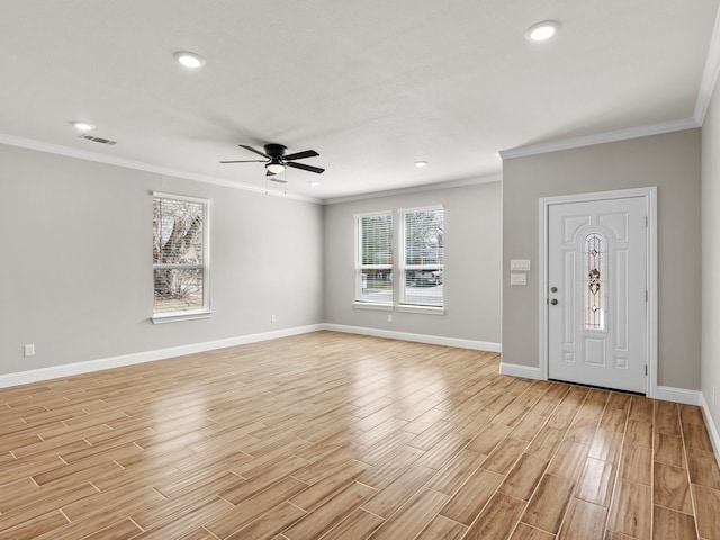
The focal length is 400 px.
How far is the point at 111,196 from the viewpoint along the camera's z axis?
5258mm

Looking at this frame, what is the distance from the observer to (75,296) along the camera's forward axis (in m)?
4.93

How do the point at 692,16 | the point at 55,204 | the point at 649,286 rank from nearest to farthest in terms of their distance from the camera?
1. the point at 692,16
2. the point at 649,286
3. the point at 55,204

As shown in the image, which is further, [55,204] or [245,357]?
[245,357]

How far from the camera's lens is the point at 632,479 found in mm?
2480

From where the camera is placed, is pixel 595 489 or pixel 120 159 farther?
pixel 120 159

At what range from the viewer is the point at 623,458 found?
2.76 metres

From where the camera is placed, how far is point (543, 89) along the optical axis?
3244 mm

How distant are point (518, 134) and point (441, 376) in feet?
9.48

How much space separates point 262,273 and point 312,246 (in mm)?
1373

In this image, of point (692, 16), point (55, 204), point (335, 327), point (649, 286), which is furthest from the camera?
point (335, 327)

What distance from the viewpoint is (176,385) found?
4469 millimetres

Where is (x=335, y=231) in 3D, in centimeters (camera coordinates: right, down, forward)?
(-50, -80, 828)

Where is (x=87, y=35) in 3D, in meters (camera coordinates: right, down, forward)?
(-1.68, -1.44, 2.46)

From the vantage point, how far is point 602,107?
360cm

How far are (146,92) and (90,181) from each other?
2437 millimetres

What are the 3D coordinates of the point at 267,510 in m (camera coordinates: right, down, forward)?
(-0.50, 1.29, 2.15)

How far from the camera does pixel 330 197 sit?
8.12 m

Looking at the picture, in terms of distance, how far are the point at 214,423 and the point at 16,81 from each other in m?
3.10

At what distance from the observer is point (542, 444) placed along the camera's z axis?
298 centimetres

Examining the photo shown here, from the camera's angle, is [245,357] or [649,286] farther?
[245,357]

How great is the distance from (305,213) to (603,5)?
20.8 ft

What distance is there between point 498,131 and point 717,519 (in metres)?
3.52
